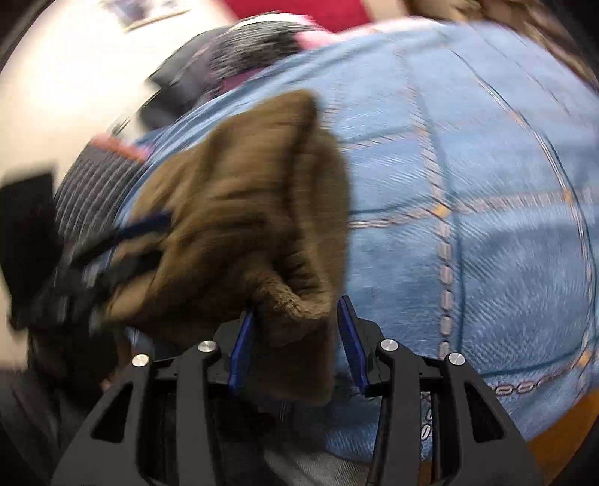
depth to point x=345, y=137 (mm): 278
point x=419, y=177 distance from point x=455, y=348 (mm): 141
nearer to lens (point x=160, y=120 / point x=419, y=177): point x=419, y=177
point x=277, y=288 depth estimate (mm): 104
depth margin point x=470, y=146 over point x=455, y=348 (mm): 61
